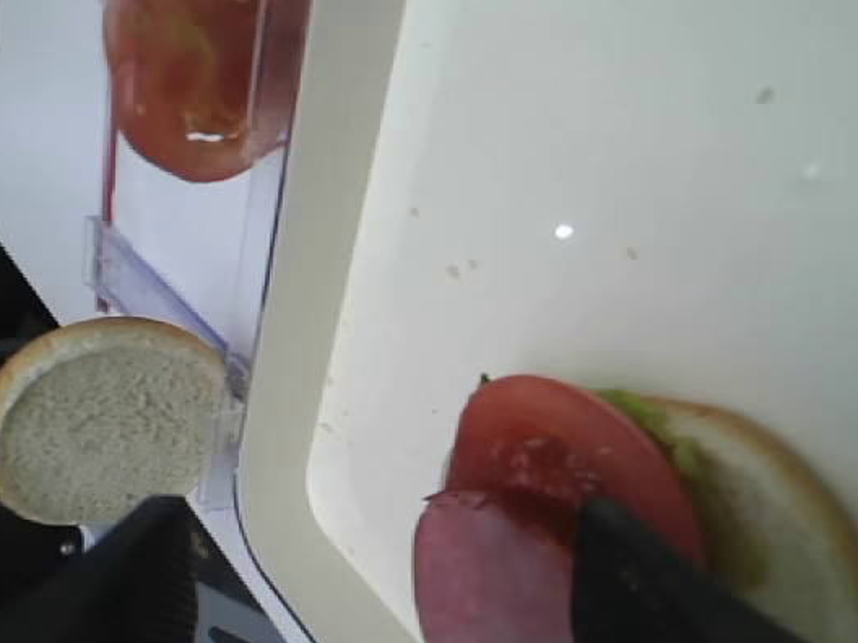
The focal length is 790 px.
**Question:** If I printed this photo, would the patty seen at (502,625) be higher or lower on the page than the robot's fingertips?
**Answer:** The patty seen at (502,625) is lower in the photo.

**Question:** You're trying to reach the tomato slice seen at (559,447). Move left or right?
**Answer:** For the tomato slice seen at (559,447), it's right.

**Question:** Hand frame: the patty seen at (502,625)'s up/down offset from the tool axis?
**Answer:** Moving 3.4 centimeters down aligns it.

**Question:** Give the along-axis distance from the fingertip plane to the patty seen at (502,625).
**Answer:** Estimated 2.4 centimeters.

